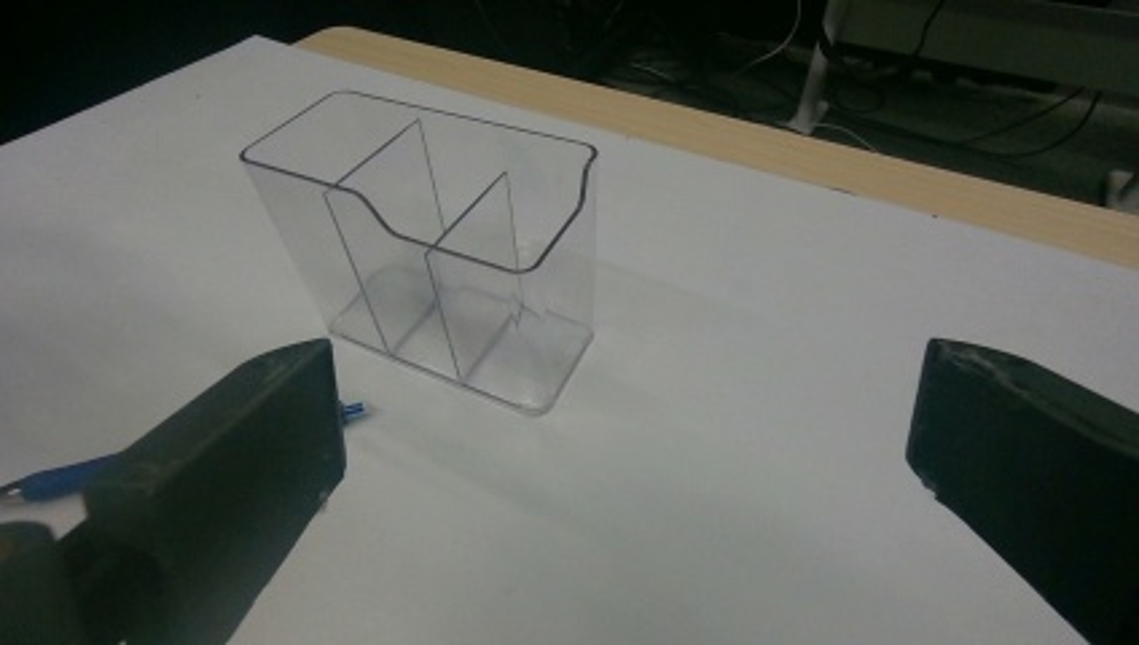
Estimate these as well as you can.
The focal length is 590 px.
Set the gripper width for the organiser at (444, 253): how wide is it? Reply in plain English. The organiser at (444, 253) measures 5.4 inches across.
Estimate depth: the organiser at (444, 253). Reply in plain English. The organiser at (444, 253) lies at roughly 8.0 inches from the camera.
